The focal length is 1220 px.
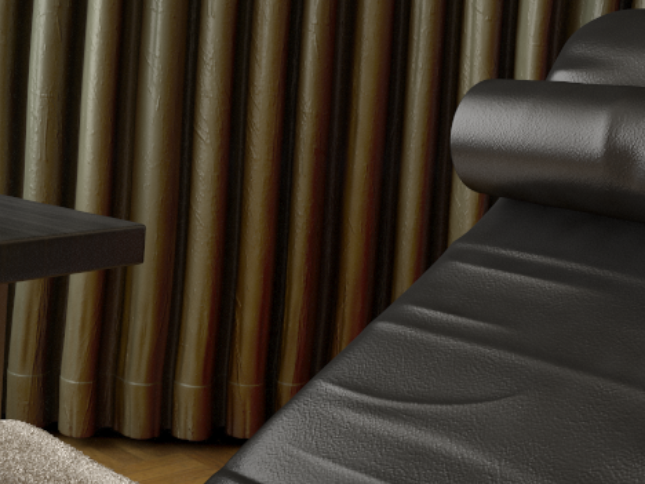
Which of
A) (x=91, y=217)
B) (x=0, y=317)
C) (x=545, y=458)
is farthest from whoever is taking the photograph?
(x=0, y=317)

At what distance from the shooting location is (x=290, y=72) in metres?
2.20

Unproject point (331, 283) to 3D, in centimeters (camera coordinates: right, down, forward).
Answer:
(2, 7, 229)

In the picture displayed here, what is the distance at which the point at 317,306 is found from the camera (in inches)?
90.2

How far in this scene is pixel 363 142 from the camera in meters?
2.18

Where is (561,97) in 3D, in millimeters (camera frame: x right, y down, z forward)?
(247, -149, 1248)

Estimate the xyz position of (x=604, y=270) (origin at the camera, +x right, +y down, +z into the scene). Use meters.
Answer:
(0.28, 0.03, 1.22)

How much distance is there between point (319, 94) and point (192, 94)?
0.75 feet

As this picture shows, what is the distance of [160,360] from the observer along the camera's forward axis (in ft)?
7.15

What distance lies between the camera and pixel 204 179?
6.97ft

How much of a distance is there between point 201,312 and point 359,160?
38 centimetres

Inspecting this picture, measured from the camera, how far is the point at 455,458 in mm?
1078

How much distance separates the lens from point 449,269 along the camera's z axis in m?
1.31

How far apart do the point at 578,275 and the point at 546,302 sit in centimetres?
5

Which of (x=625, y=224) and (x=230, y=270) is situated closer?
(x=625, y=224)

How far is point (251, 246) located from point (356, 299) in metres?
0.22

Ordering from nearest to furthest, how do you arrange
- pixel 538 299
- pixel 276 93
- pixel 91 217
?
pixel 538 299, pixel 91 217, pixel 276 93

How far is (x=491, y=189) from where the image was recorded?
133cm

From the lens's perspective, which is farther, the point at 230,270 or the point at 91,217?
the point at 230,270

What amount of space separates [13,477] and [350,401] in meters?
0.47

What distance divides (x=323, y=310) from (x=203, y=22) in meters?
0.59

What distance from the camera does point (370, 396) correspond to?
1176 mm

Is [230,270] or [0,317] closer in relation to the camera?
[0,317]
